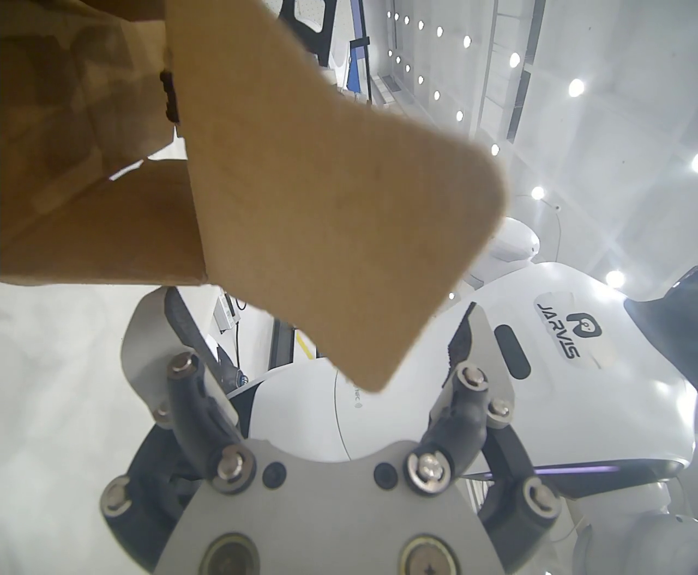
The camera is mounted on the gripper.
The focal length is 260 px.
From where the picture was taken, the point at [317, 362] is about 49.8 centimeters away.
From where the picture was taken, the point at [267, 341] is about 204.6 centimeters away.
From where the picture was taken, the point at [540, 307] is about 30.1 centimeters away.
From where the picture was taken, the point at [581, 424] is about 24.4 centimeters away.
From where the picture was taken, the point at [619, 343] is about 25.7 centimeters away.
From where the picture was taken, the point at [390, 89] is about 615.5 centimeters away.
